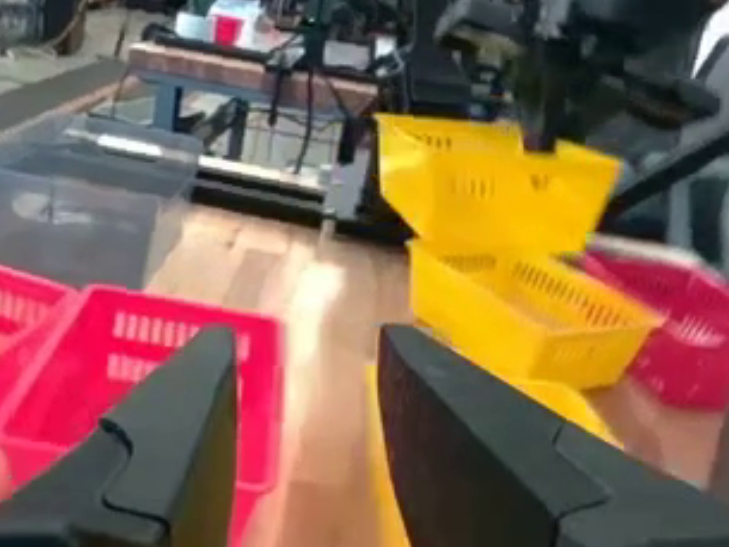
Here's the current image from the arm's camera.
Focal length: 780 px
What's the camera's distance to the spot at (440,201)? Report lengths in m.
Approximately 0.575 meters
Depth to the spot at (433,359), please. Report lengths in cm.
Approximately 9.6 centimeters
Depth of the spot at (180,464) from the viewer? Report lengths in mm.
Approximately 65 millimeters
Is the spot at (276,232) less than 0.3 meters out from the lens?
No
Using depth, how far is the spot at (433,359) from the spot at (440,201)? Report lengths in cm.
Approximately 48.5 centimeters
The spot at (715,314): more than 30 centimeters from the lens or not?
Yes
